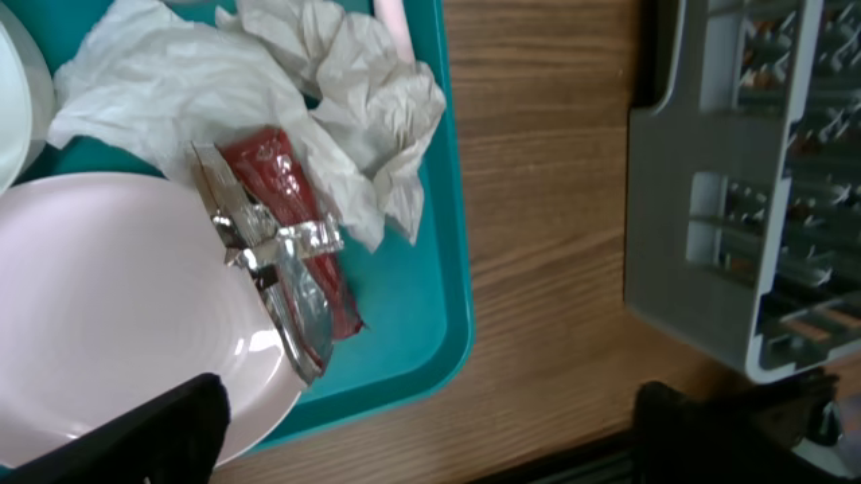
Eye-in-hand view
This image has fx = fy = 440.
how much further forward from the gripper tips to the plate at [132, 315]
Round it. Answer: Approximately 13 centimeters
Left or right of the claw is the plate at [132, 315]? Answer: Left
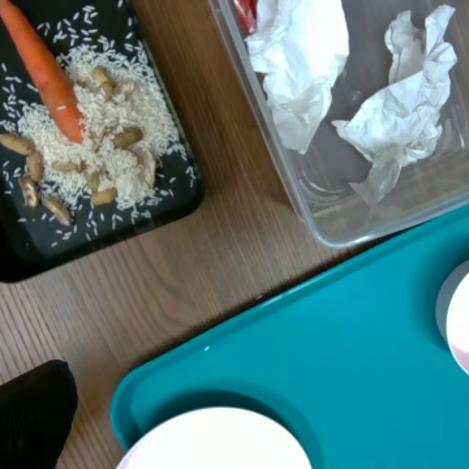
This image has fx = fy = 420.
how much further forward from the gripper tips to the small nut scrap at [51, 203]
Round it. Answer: Approximately 26 centimeters
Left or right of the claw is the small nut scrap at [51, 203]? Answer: Left
